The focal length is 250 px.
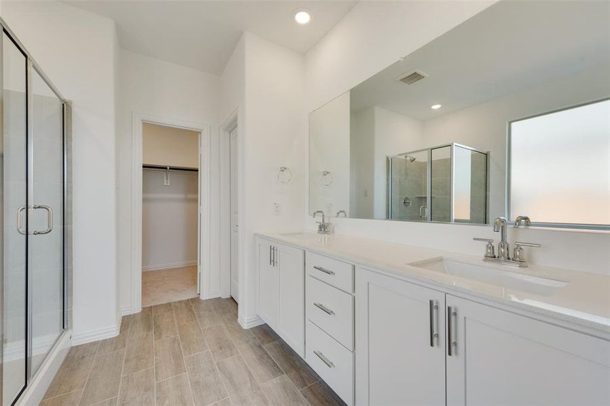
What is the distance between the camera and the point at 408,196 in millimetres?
1678

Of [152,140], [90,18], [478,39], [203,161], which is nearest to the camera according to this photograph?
[478,39]

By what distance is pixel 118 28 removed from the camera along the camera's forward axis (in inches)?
91.8

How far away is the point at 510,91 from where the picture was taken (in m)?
1.20

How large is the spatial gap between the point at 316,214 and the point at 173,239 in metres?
3.03

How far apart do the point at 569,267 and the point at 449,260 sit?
1.42 feet

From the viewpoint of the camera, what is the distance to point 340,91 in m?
2.22

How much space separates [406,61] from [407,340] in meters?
1.68

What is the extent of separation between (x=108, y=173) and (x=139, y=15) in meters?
1.43

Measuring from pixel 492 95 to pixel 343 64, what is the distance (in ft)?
4.31

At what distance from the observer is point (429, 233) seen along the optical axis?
1.53 metres

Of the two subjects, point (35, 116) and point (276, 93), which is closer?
point (35, 116)

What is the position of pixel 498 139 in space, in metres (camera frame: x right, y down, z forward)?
(0.97, -0.32, 1.22)

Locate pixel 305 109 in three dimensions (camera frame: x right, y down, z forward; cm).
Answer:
(0, -102, 267)

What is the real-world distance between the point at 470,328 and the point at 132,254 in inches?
117

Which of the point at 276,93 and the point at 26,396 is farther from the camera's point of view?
the point at 276,93

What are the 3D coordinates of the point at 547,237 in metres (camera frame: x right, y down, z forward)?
(1.06, 0.15, 1.07)

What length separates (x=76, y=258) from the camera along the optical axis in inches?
80.8

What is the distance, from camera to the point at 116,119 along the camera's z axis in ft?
7.34

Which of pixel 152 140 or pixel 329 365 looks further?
pixel 152 140

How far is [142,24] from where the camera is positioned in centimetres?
229

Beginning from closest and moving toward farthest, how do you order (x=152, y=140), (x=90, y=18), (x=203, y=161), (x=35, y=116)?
(x=35, y=116), (x=90, y=18), (x=203, y=161), (x=152, y=140)

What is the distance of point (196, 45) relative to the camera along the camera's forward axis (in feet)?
8.46
